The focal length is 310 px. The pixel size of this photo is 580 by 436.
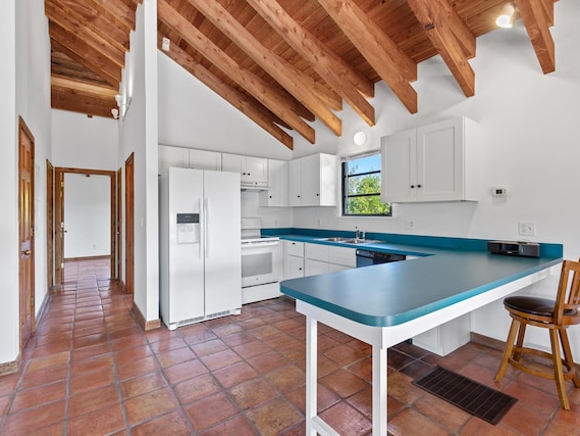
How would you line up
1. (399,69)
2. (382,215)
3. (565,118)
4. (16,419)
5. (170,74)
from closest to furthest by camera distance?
1. (16,419)
2. (565,118)
3. (399,69)
4. (382,215)
5. (170,74)

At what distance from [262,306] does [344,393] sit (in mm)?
2135

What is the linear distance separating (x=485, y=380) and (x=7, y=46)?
448cm

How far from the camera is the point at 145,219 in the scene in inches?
135

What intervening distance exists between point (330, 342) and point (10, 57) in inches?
141

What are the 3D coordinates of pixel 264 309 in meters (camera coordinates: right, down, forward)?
(-0.32, 1.18, 4.00)

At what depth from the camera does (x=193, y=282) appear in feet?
11.6

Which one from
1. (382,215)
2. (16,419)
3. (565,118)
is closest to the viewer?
(16,419)

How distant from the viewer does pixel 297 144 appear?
17.9 ft

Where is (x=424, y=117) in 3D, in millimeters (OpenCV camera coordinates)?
(1494, -1106, 3365)

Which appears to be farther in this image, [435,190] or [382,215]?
[382,215]

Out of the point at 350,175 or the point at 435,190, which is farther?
the point at 350,175

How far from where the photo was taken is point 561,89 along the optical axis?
2406mm

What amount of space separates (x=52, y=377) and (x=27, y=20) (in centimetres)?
327

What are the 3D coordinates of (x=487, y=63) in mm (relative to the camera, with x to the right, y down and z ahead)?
(1857, -1443, 2822)

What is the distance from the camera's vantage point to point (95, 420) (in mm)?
1945

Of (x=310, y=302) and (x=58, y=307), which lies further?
(x=58, y=307)

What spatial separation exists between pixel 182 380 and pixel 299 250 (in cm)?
233

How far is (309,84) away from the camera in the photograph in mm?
4121

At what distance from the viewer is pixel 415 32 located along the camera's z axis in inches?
115

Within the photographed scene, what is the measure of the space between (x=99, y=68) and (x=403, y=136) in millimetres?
5442

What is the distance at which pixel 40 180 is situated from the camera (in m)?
4.15

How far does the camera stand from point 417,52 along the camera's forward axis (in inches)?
127
